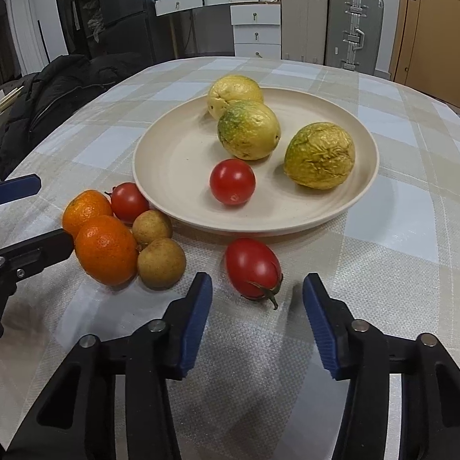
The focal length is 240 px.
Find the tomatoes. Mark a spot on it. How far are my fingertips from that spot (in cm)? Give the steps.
Where the fingertips would meet: pixel (258, 288), depth ≈ 12.9 cm
Tomatoes: pixel (253, 268), depth ≈ 11.2 cm
Forward = object depth - fingertip depth = 11.2 - 12.9 = -1.7 cm
Right of the fingertips ≈ -0.3 cm
Down from the fingertips ≈ -1.5 cm
Straight-line distance = √(forward² + right² + down²) = √((-1.7)² + (-0.3)² + (-1.5)²) = 2.3 cm
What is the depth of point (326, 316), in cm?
8.2
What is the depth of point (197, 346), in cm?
8.2
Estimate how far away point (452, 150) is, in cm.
22.0
